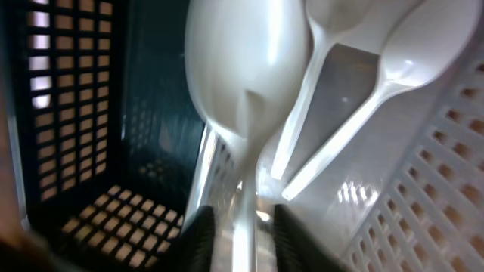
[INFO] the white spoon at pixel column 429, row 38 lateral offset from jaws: right by 10.9 cm
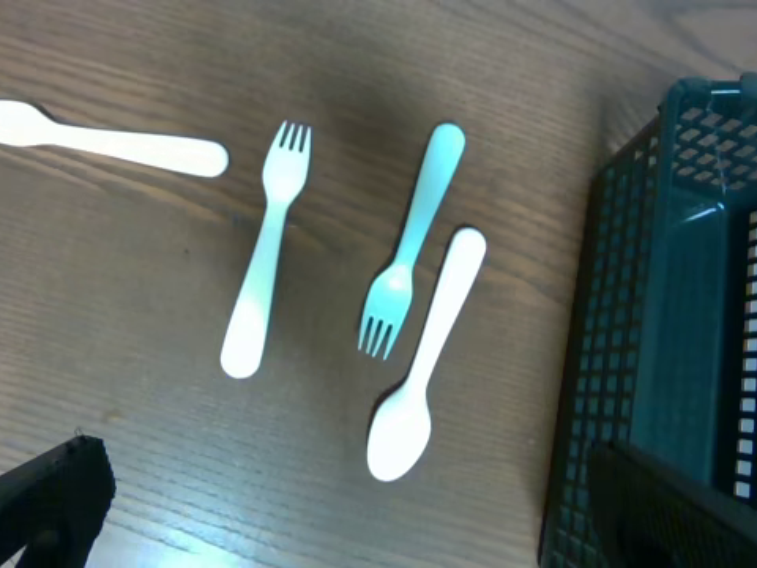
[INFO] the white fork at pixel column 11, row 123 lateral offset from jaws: left by 19.5 cm
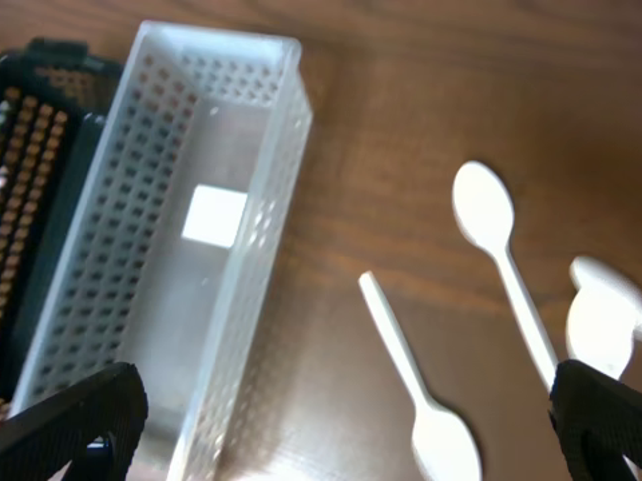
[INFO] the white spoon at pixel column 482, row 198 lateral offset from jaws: right by 10.5 cm
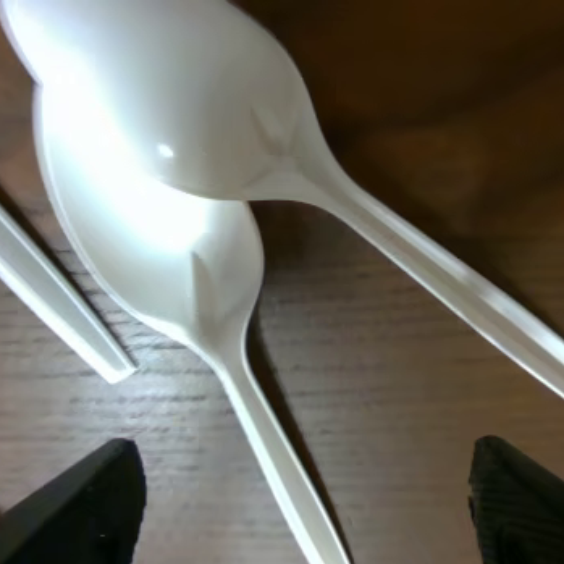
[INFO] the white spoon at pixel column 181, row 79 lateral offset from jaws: left by 2.0 cm
